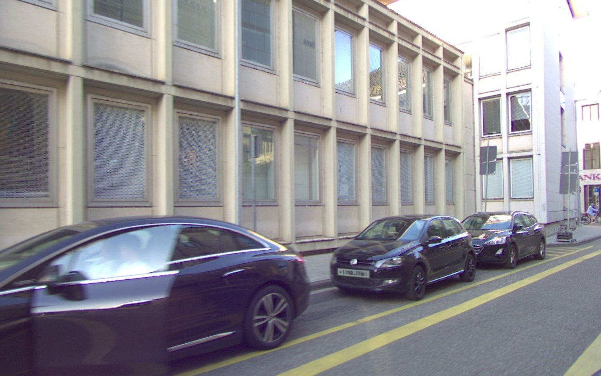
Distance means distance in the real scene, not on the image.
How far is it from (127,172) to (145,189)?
530 mm

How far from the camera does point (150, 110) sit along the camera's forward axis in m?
8.74

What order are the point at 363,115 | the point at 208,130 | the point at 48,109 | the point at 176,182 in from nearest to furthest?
1. the point at 48,109
2. the point at 176,182
3. the point at 208,130
4. the point at 363,115

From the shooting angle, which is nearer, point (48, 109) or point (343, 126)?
point (48, 109)

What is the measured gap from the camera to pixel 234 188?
32.9ft

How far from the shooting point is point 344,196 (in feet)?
45.1

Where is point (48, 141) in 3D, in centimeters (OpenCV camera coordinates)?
(-474, -85, 708)

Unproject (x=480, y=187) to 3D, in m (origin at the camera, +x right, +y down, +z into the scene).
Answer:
(9.48, -0.01, 22.08)

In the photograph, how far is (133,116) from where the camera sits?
8.48 metres

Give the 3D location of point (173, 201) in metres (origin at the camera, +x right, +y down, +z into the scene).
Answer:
(-2.91, 0.29, 8.80)

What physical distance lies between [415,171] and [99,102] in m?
13.0

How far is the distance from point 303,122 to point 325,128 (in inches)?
41.7

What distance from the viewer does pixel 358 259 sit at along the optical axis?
23.1 feet

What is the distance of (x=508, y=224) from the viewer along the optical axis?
1142 centimetres

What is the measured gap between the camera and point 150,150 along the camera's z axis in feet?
28.6

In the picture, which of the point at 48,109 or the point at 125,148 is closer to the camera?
the point at 48,109

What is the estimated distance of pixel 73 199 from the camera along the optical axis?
7.19 meters

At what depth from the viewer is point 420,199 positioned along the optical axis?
1710 cm

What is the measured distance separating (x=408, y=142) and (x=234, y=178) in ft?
30.6

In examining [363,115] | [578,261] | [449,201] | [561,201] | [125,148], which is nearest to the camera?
[125,148]

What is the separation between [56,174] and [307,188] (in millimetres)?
7669

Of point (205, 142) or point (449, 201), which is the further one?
point (449, 201)

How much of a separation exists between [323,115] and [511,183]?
13.4 m
